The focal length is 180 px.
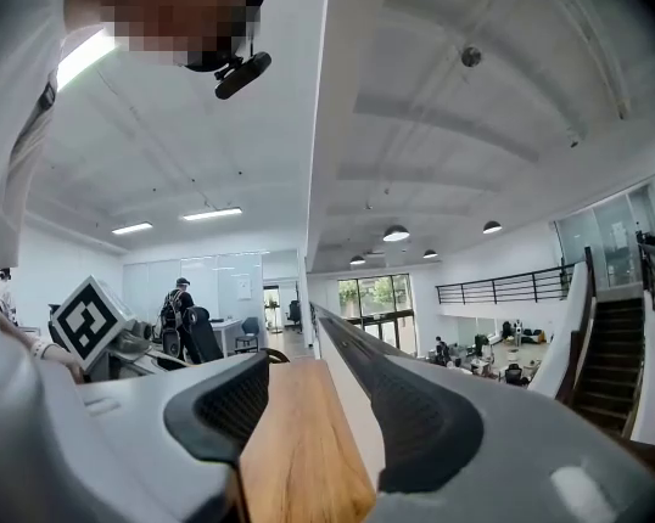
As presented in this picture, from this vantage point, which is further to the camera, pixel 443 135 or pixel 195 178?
pixel 195 178

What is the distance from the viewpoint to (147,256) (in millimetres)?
3816

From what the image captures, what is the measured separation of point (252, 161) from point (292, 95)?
1.452 m

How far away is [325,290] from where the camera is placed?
6654 mm

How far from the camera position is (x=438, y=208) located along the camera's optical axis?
5079 millimetres

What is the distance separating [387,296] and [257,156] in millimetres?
6014

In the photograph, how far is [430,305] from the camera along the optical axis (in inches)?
248.55

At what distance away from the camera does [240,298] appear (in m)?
3.861

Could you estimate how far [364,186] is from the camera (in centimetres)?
397.5

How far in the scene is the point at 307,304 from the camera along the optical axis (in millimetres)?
4110

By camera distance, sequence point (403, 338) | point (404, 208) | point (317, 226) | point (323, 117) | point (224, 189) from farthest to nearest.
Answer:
point (403, 338) → point (404, 208) → point (224, 189) → point (317, 226) → point (323, 117)

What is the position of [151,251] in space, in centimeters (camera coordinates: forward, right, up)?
(385.8, -481.9, 31.2)

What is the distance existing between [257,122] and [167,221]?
3874 millimetres

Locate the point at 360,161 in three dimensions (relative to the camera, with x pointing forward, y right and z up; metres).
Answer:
(3.287, 0.653, 1.927)

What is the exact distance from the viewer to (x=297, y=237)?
4.403m

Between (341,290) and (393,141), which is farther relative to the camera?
(341,290)

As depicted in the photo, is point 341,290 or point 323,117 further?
point 341,290

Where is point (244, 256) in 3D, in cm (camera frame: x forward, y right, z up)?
(413.1, -197.7, 13.7)

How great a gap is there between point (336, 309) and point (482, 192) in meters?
5.985

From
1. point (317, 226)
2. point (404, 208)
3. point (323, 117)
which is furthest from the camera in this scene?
point (404, 208)

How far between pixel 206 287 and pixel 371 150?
180.14 inches

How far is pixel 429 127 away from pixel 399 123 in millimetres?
544

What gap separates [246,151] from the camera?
279.5cm
